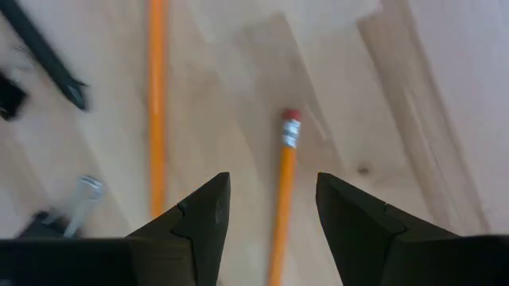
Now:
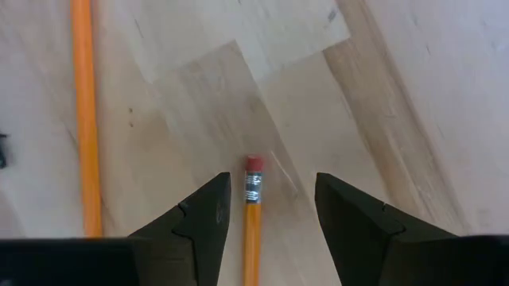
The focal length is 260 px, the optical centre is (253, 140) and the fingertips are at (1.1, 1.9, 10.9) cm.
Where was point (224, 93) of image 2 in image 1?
[271, 55]
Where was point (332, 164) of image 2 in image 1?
[357, 118]
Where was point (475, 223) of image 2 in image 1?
[479, 180]
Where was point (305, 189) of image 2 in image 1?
[333, 138]
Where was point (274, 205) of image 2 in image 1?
[307, 150]
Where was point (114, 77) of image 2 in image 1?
[179, 38]
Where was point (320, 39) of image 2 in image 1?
[355, 9]
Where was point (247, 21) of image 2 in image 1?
out of view
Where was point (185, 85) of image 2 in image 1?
[238, 48]
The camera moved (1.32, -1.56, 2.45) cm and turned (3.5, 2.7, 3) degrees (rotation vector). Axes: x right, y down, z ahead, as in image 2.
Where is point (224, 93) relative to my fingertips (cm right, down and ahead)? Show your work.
Match in image 1: (271, 55)
Lens distortion: small
With the camera's turn undone = (271, 55) rotated by (-3.5, -2.7, -3) degrees = (255, 72)
Disparity in x = 255 − 224 = 31 px
Pixels from centre = 255 − 253 = 2 px
Depth = (focal length × move right − pixels from centre × move ahead) ÷ disparity = (260 × 1.32 − 2 × 2.45) ÷ 31 = (343.2 − 4.9) ÷ 31 = 338.3 ÷ 31 = 10.9 cm
Right of the camera = (x − centre x) × depth ÷ focal length = (224 − 253) × 10.9 ÷ 260 = -1.2 cm
Down from the camera = (y − centre y) × depth ÷ focal length = (93 − 140) × 10.9 ÷ 260 = -2.0 cm
From the fingertips = (right, down, depth) − fingertips = (-1.2, -2.0, 10.9) − (1.1, 1.9, 10.9) = (-2.3, -3.9, 0.0) cm
Between the fingers? no
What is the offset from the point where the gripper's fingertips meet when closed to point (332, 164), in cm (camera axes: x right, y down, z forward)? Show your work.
Match in image 1: (357, 118)
Lens distortion: small
With the camera's turn undone = (357, 118) rotated by (-3.5, -2.7, -3) degrees = (342, 129)
Disparity in y = 129 − 164 = -35 px
Pixels from centre = 129 − 140 = -11 px
Depth = (focal length × move down − pixels from centre × move ahead) ÷ disparity = (260 × (-1.56) − (-11) × 2.45) ÷ (-35) = (-405.6 − (-26.95)) ÷ (-35) = -378.65 ÷ (-35) = 10.8 cm
Right of the camera = (x − centre x) × depth ÷ focal length = (332 − 253) × 10.8 ÷ 260 = 3.3 cm
Down from the camera = (y − centre y) × depth ÷ focal length = (164 − 140) × 10.8 ÷ 260 = 1.0 cm
From the fingertips = (right, down, depth) − fingertips = (3.3, 1.0, 10.8) − (1.1, 1.9, 10.9) = (2.2, -0.9, -0.1) cm
Between the fingers? maybe
